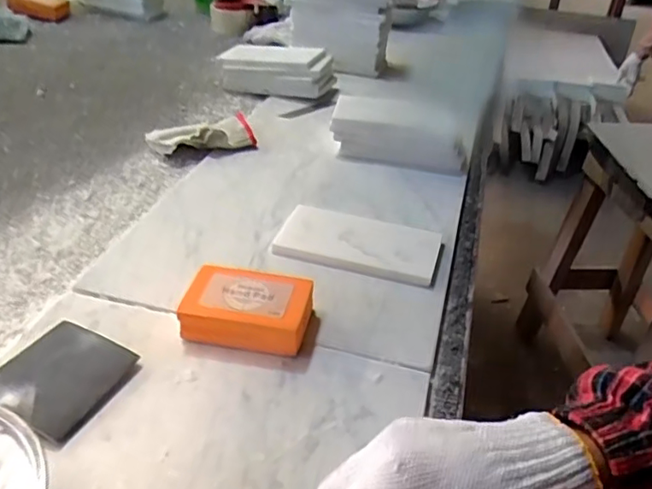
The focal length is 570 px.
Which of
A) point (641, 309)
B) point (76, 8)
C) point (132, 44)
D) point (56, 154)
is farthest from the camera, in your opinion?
point (641, 309)

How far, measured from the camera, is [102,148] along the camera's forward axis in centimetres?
75.3

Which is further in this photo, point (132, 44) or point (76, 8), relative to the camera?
point (76, 8)

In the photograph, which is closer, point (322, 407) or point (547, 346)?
point (322, 407)

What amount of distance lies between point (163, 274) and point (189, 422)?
17.1cm

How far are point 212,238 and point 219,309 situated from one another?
0.155 meters

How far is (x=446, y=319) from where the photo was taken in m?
0.481

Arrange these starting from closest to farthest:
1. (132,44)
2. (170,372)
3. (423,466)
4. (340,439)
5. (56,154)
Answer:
(423,466) < (340,439) < (170,372) < (56,154) < (132,44)

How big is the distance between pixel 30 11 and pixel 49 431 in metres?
1.237

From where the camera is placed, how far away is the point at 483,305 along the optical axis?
66.25 inches

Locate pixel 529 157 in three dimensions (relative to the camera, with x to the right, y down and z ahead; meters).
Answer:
(0.800, -0.341, 2.217)

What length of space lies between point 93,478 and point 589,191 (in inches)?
45.43

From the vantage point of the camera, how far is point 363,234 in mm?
556

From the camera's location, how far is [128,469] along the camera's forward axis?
0.355 m

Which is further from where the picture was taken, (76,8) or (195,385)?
(76,8)

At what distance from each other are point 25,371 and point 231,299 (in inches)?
5.71

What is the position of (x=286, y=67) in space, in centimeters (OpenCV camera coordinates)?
(-6.1, -27.9, 90.5)

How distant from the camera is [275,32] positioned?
122.8cm

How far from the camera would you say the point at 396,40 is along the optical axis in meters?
1.277

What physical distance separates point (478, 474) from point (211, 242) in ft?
1.219

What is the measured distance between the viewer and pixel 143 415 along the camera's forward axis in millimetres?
389

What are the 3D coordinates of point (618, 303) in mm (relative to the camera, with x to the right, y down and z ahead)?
(783, 159, 1499)

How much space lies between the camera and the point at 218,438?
14.73 inches
